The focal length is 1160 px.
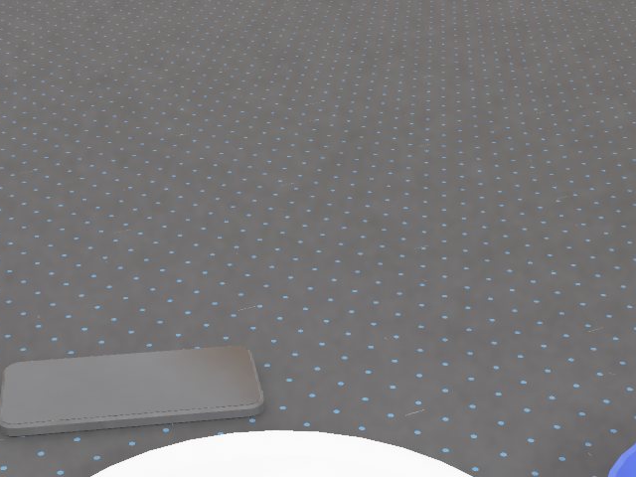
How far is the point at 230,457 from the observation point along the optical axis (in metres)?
0.587

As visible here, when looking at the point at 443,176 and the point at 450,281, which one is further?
the point at 443,176

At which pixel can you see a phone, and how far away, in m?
(128, 391), 0.657 m

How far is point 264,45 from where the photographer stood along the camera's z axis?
4.554 feet

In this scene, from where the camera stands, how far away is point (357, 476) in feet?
1.898

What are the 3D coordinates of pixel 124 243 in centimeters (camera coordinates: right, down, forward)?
(-14.4, 0.4, 86.0)

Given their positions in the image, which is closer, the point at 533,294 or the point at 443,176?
the point at 533,294

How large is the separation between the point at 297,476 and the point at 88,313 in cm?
23.8

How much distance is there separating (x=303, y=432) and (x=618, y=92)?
29.36 inches

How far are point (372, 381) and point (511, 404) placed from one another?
82mm

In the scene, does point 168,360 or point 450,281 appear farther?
point 450,281

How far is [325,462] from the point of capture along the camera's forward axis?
58.6 centimetres

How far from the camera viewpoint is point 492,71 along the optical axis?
51.03 inches

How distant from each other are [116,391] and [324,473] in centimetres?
14.3

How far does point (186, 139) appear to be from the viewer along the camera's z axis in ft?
3.527

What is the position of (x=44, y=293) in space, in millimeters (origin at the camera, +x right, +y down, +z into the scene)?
(-186, 37, 784)

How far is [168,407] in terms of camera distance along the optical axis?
64.2 centimetres

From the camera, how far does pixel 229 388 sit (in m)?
0.662
